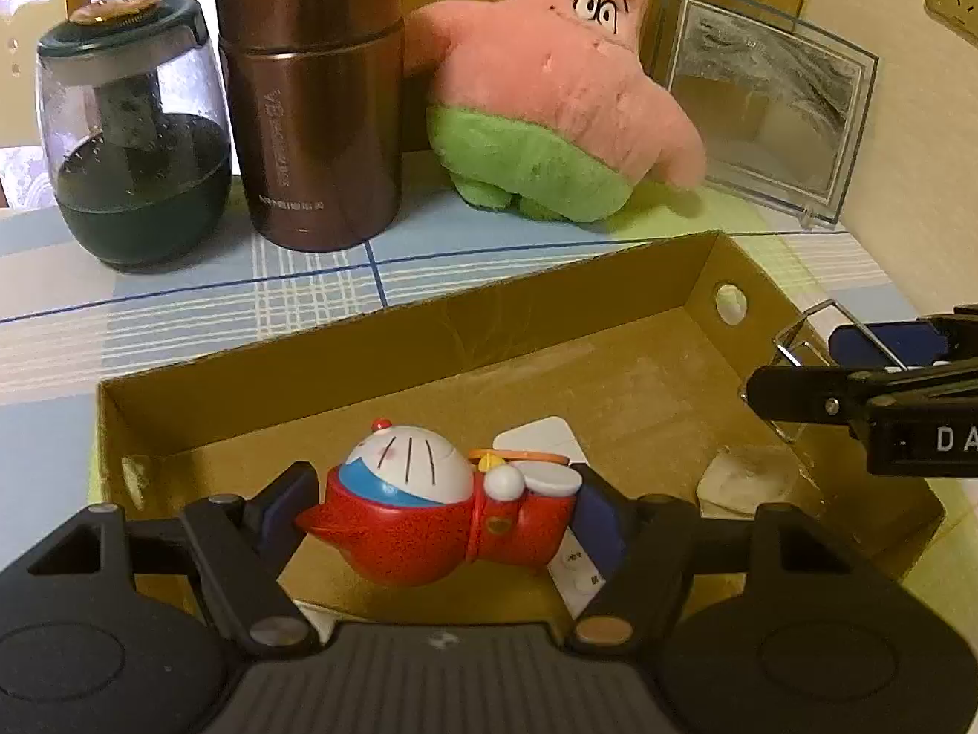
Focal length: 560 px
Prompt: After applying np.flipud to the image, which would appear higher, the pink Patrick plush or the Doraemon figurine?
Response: the Doraemon figurine

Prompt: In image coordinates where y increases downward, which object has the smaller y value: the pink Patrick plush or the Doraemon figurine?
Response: the pink Patrick plush

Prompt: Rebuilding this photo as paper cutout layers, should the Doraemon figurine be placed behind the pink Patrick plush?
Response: no

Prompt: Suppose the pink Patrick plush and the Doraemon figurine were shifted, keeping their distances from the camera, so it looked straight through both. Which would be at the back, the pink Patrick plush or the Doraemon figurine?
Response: the pink Patrick plush

